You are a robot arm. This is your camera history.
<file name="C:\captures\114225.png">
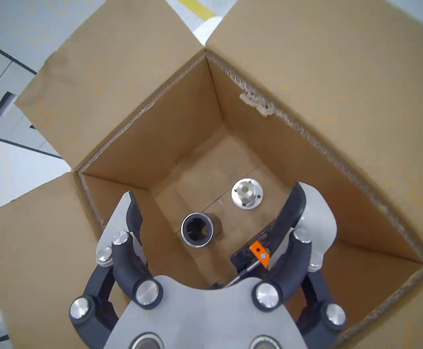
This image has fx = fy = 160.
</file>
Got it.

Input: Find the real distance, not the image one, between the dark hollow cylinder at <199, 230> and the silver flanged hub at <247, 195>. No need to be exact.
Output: approx. 104 mm
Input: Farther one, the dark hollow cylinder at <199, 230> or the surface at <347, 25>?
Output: the dark hollow cylinder at <199, 230>
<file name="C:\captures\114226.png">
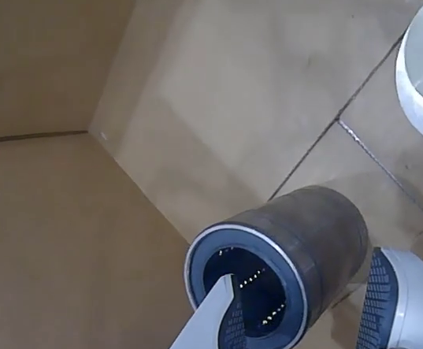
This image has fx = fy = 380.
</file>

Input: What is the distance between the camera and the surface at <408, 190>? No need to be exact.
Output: approx. 154 mm
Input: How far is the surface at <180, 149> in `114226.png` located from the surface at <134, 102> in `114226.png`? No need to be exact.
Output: approx. 37 mm
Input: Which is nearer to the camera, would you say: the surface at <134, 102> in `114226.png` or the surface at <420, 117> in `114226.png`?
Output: the surface at <420, 117> in `114226.png`
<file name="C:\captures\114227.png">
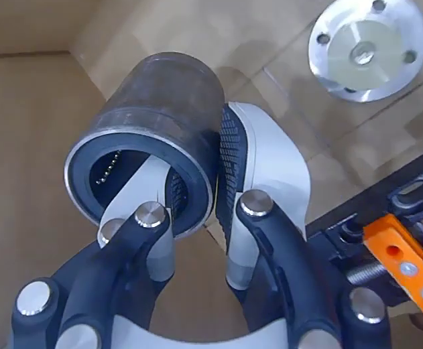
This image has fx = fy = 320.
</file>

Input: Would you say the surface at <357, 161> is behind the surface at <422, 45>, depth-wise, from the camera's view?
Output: yes
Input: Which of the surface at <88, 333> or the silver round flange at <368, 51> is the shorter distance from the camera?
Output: the surface at <88, 333>
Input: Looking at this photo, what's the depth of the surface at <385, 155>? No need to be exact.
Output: approx. 186 mm
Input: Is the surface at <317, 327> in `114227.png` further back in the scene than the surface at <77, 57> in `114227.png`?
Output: no
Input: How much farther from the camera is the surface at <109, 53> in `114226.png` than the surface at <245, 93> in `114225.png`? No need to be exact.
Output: 57 mm
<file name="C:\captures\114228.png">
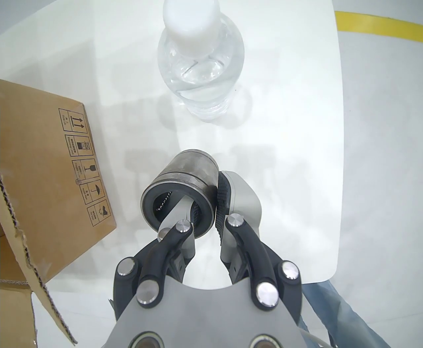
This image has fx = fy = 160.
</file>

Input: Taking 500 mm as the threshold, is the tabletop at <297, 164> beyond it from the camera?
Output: no
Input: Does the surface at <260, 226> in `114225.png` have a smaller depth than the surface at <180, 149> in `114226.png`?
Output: no
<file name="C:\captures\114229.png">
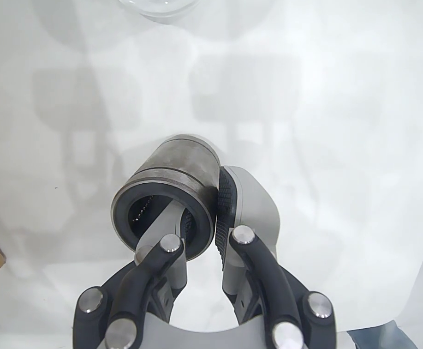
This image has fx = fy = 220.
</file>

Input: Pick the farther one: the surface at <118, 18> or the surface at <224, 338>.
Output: the surface at <118, 18>
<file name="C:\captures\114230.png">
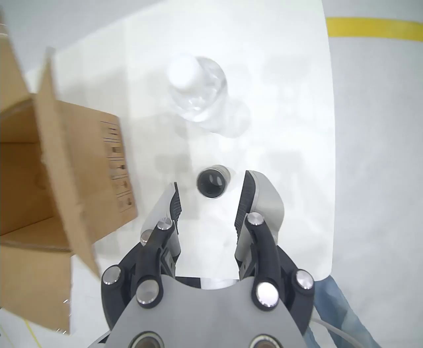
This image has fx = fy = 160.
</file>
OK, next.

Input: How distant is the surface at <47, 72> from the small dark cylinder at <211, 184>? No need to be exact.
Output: approx. 227 mm
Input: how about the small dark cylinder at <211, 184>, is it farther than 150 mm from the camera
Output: yes
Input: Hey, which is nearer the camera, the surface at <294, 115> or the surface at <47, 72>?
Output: the surface at <47, 72>
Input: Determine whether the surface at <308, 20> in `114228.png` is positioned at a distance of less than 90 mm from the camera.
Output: no
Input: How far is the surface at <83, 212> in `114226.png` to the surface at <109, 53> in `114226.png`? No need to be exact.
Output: approx. 85 mm
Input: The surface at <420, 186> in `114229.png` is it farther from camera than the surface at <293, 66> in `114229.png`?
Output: yes
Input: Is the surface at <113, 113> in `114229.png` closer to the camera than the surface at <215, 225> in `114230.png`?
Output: yes
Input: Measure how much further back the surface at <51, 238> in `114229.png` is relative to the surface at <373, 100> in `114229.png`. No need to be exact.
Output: approx. 48 mm
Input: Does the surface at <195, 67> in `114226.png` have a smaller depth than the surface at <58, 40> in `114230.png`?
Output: yes
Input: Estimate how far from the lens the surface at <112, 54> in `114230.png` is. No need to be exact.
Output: approx. 328 mm
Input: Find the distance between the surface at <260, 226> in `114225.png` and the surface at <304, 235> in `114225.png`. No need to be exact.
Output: approx. 223 mm
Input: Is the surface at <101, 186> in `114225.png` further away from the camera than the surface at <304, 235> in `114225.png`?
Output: yes
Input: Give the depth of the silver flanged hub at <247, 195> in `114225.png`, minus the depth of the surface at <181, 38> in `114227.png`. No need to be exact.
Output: 81 mm
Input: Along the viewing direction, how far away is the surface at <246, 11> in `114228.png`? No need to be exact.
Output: approx. 217 mm
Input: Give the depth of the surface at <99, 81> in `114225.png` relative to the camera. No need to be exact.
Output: approx. 188 mm
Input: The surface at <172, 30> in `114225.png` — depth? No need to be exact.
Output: approx. 177 mm
